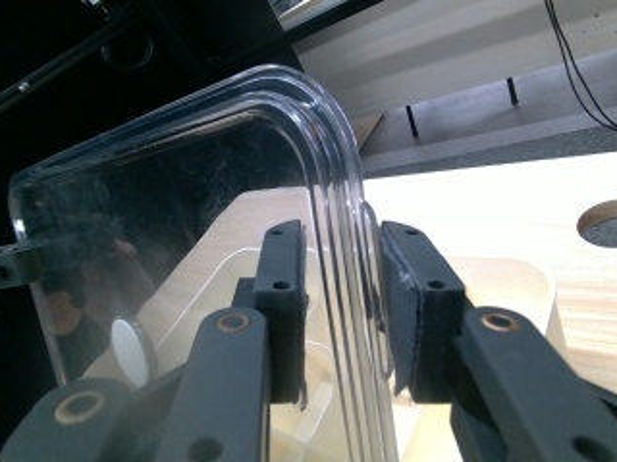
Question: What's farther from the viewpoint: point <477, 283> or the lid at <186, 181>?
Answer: Point <477, 283> is further away.

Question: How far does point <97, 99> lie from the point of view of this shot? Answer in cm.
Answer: Approximately 130.7 cm.

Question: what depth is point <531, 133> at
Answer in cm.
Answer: 142.8 cm from the camera.

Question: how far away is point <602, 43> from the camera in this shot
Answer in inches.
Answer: Looks like 45.3 in.

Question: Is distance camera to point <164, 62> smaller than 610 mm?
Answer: no

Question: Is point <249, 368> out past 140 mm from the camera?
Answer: no

